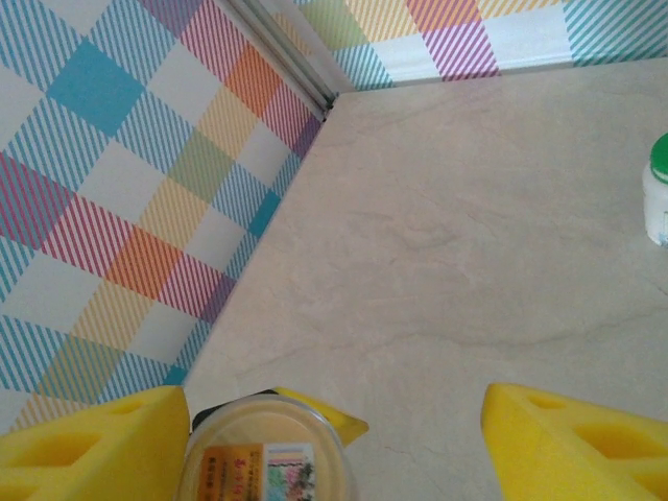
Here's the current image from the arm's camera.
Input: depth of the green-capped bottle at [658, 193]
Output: 290 millimeters
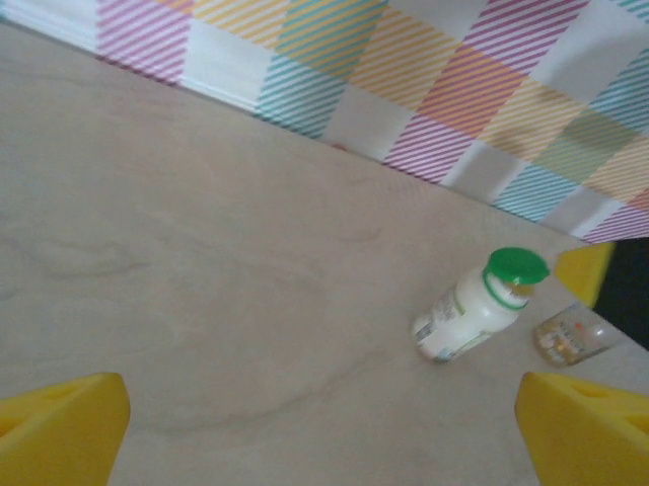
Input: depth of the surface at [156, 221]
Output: 326 millimeters
